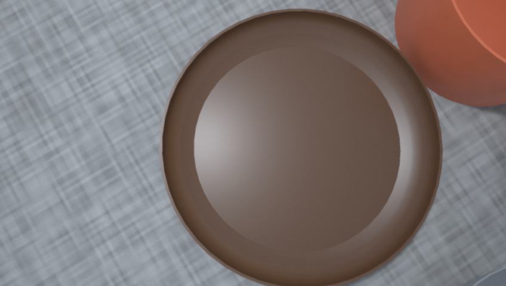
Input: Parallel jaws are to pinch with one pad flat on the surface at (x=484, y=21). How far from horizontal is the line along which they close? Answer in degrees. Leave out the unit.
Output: 90
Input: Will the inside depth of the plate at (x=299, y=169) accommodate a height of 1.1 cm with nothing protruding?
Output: yes
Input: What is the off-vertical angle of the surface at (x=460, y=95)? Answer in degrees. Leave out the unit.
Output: 4
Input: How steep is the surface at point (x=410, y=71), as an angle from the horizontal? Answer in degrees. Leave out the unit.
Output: 79
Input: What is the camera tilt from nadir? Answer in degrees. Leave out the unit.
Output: 7
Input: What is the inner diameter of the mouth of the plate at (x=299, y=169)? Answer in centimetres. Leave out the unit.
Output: 20.4
